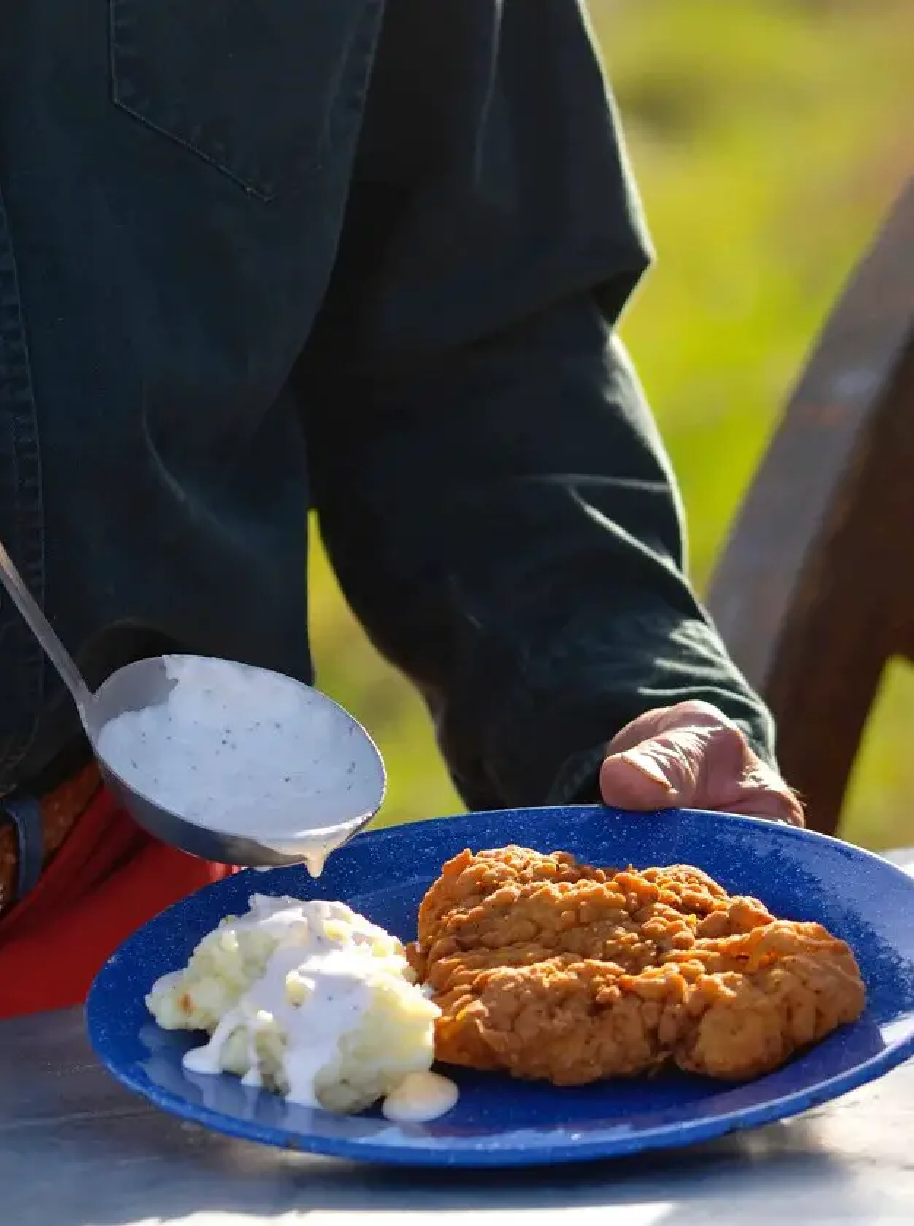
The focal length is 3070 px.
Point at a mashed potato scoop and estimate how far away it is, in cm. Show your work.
Location: (310, 1009)
Edge pixels: (190, 962), (456, 1090)
Size in the image = √((456 − 190)² + (1090 − 962)²) = 295 px
Physical size ≈ 8.8 cm
Depth = focal length × physical size / size in the image = 3070 × 8.8 / 295 = 91.6 cm
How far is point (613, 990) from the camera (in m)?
0.919
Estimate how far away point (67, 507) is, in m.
1.061
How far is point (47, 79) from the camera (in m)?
1.044
